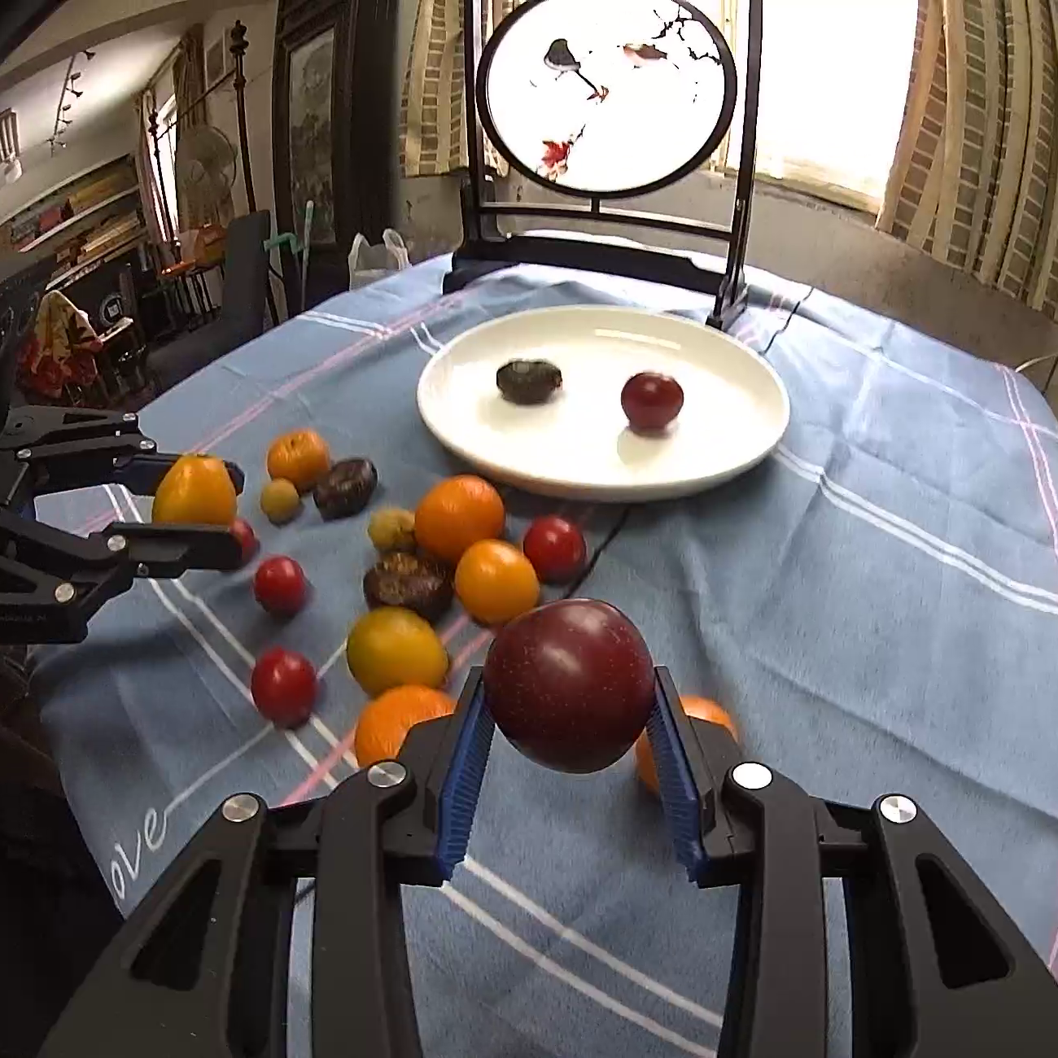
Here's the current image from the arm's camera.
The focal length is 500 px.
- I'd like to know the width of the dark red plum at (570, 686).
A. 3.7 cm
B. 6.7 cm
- A
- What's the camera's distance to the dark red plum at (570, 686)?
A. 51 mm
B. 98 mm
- B
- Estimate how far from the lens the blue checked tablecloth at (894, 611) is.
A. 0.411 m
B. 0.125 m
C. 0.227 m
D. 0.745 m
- C
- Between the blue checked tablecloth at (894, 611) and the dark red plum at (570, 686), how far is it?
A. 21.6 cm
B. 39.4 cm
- A
